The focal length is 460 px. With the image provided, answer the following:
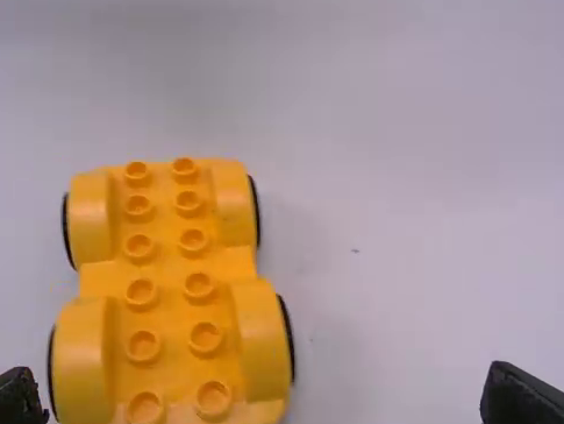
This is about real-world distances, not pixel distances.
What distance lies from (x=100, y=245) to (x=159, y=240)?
18 mm

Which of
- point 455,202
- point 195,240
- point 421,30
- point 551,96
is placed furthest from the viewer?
point 421,30

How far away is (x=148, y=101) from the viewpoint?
218mm

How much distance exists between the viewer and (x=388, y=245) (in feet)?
0.57

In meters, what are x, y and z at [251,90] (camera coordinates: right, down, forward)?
(-0.016, -0.061, 0.232)

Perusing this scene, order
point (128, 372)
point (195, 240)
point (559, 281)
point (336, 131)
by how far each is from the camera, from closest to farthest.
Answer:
point (128, 372)
point (195, 240)
point (559, 281)
point (336, 131)

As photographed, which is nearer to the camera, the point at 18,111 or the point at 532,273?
the point at 532,273

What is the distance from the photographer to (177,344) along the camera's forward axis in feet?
0.38

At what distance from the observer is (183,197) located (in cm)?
14.9

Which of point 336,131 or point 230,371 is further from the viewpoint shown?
point 336,131

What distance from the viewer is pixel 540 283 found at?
169 mm

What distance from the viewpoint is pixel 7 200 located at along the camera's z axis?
0.556ft

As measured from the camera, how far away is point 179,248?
0.14 m

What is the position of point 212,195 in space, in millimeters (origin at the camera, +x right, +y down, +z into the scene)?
(-23, -5, 148)

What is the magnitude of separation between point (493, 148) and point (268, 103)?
0.11 meters

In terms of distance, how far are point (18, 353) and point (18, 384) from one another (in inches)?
2.22

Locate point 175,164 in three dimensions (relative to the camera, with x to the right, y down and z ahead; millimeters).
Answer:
(-37, -16, 154)

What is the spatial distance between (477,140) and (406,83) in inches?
2.04

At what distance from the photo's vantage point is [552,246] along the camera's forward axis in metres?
0.18

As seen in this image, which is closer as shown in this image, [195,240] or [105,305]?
[105,305]

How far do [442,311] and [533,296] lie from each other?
3.6 centimetres

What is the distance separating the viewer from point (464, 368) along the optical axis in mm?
144

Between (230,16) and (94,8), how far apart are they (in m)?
0.08
